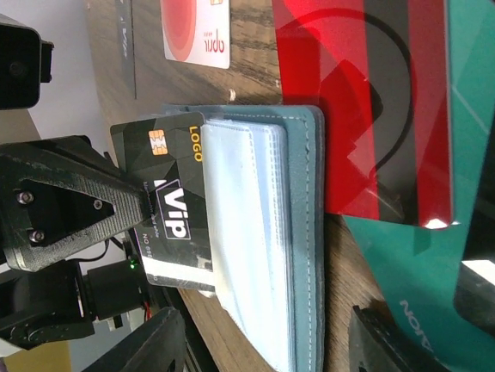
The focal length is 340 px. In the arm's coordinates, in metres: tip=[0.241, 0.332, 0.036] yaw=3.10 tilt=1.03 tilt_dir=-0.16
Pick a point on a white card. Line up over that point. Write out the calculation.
White card: at (196, 25)
Going straight down, the gripper lands at: (325, 304)
Offset right in the image: about -0.094 m
Offset up in the image: about 0.092 m
Image right, in the arm's axes = (cos(yaw), sin(yaw)) = (cos(3.10), sin(3.10)) = (-0.999, 0.042)
Image up, in the arm's axes = (-sin(yaw), cos(yaw)) = (-0.042, -0.999)
Move = offset right * image right + offset up * image up = -0.094 * (-0.999, 0.042) + 0.092 * (-0.042, -0.999) = (0.090, -0.096) m
New position = tip + move = (0.241, 0.332) + (0.090, -0.096) = (0.331, 0.236) m
Length of the move = sqrt(0.090^2 + (-0.096)^2) = 0.132 m
Already lined up (within 0.02 m)? 0.132 >= 0.02, so no
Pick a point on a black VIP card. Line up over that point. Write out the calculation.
Black VIP card: at (159, 151)
Going straight down, the gripper lands at: (325, 304)
Offset right in the image: about -0.089 m
Offset up in the image: about 0.038 m
Image right, in the arm's axes = (cos(yaw), sin(yaw)) = (cos(3.10), sin(3.10)) = (-0.999, 0.042)
Image up, in the arm's axes = (-sin(yaw), cos(yaw)) = (-0.042, -0.999)
Move = offset right * image right + offset up * image up = -0.089 * (-0.999, 0.042) + 0.038 * (-0.042, -0.999) = (0.087, -0.042) m
New position = tip + move = (0.241, 0.332) + (0.087, -0.042) = (0.328, 0.290) m
Length of the move = sqrt(0.087^2 + (-0.042)^2) = 0.097 m
Already lined up (within 0.02 m)? 0.097 >= 0.02, so no
